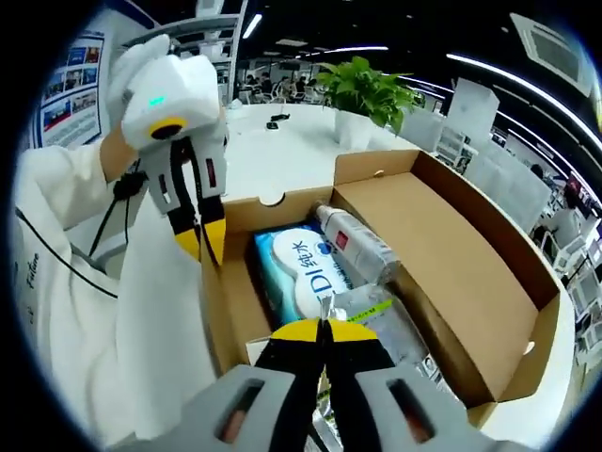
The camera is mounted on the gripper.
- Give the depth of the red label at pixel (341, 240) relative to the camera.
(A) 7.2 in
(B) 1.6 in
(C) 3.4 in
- (A)
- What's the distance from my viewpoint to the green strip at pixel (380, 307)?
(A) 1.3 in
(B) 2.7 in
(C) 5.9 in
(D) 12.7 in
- (C)
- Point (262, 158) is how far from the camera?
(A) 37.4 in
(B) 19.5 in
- (B)
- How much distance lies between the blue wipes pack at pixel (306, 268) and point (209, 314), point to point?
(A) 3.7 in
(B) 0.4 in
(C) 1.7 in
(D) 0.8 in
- (A)
